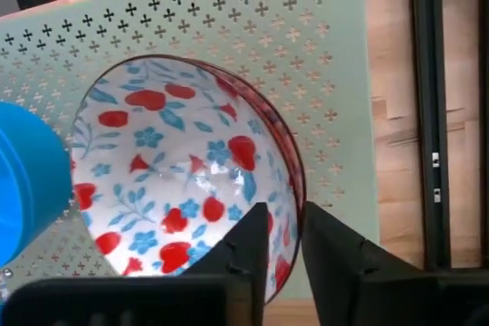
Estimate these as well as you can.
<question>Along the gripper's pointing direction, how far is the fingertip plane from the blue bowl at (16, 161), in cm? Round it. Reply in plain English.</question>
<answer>About 6 cm, forward only.</answer>
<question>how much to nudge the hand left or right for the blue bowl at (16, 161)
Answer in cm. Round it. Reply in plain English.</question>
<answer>Close to 15 cm left.</answer>
